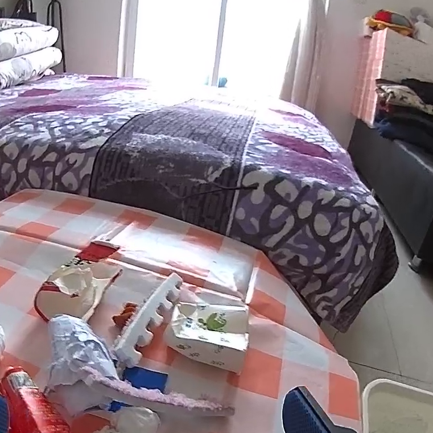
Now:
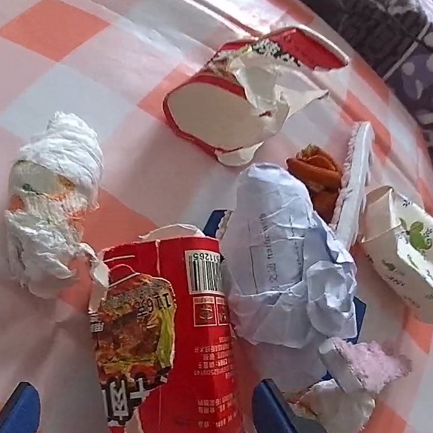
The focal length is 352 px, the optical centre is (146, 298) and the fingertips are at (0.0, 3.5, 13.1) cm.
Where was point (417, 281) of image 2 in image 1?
[205, 346]
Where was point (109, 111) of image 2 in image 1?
[13, 318]
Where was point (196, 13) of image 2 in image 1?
[61, 252]
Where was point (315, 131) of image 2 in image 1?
[135, 294]
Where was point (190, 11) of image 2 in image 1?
[58, 251]
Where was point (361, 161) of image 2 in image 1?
[152, 298]
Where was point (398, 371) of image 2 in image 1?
[206, 405]
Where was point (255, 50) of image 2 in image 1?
[66, 265]
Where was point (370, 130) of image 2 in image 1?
[173, 277]
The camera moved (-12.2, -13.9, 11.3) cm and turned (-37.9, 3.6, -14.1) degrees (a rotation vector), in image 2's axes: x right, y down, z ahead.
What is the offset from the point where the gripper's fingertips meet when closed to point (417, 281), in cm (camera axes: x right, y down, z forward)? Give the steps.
In image 1: (205, 346)
Lens distortion: too large to triangulate
Estimated depth ≈ 16.7 cm
Right of the camera ≈ 16.6 cm
Down from the camera ≈ -1.0 cm
Offset = (right, down, depth) − fingertips = (16.6, -1.0, 16.7) − (0.0, 3.5, 13.1) = (16.6, -4.5, 3.6) cm
Between the fingers? no
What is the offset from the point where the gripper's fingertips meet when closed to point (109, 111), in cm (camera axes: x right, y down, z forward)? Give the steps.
In image 1: (13, 318)
Lens distortion: too large to triangulate
Estimated depth ≈ 17.3 cm
Right of the camera ≈ -2.0 cm
Down from the camera ≈ -10.3 cm
Offset = (right, down, depth) − fingertips = (-2.0, -10.3, 17.3) − (0.0, 3.5, 13.1) = (-2.0, -13.8, 4.2) cm
Between the fingers? no
